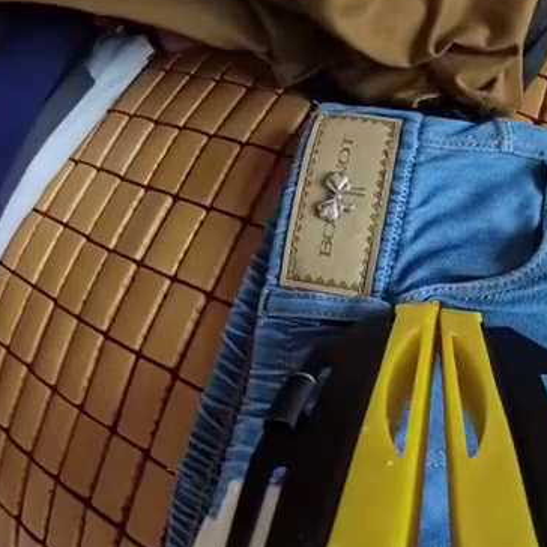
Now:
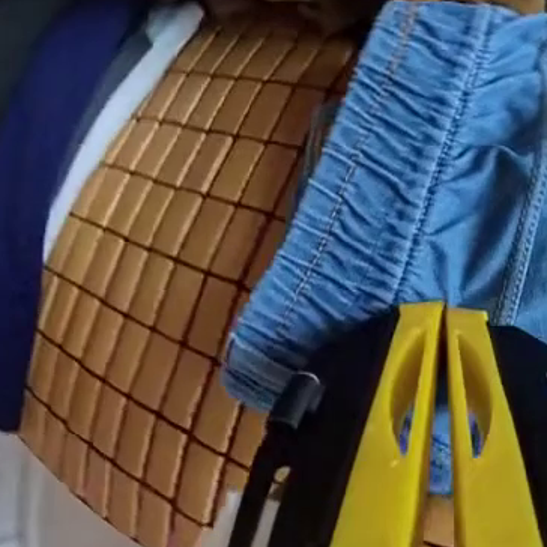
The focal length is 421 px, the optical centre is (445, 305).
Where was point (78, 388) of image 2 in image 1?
[6, 460]
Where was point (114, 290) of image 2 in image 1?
[42, 357]
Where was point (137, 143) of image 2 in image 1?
[73, 190]
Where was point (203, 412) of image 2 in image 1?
[134, 507]
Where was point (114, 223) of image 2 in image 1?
[45, 280]
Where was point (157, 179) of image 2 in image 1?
[90, 237]
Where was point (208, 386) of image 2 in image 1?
[139, 479]
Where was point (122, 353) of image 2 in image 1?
[50, 430]
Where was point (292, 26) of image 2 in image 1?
[246, 71]
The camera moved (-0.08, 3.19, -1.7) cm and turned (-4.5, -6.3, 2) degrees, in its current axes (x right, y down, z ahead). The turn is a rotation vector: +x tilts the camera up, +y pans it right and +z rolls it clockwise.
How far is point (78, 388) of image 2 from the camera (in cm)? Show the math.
In image 1: (6, 460)
Lens distortion: too large to triangulate
Depth by eye ≈ 20.1 cm
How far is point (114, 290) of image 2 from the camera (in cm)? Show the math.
In image 1: (42, 357)
Lens distortion: too large to triangulate
Depth by eye ≈ 21.2 cm
